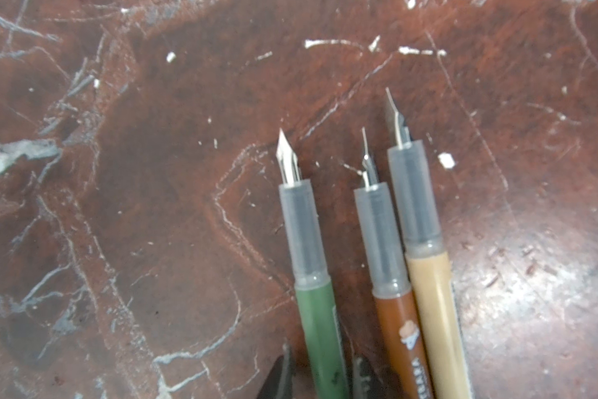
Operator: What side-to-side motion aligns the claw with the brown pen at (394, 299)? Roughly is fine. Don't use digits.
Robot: right by twenty-two millimetres
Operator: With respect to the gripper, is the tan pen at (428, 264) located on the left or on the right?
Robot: right
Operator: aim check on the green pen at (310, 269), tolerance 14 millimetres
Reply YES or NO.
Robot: NO
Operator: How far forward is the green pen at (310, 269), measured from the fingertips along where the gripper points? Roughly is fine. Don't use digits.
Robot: ten millimetres
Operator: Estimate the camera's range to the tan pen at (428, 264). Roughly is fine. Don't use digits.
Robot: eighty-one millimetres
